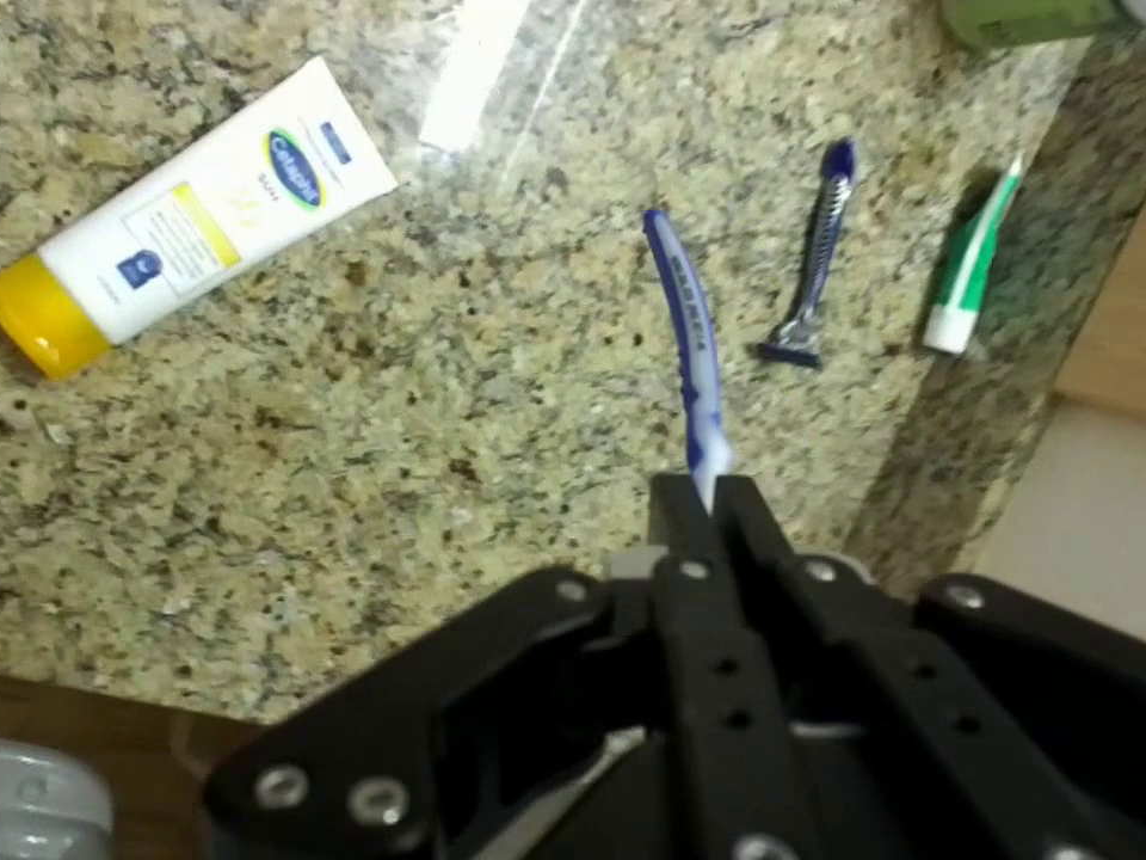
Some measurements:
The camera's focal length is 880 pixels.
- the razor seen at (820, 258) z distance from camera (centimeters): 48.7
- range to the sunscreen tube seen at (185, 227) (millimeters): 346
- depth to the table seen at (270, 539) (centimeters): 42.0
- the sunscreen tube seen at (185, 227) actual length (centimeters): 16.3
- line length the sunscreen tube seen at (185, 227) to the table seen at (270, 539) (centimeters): 15.1
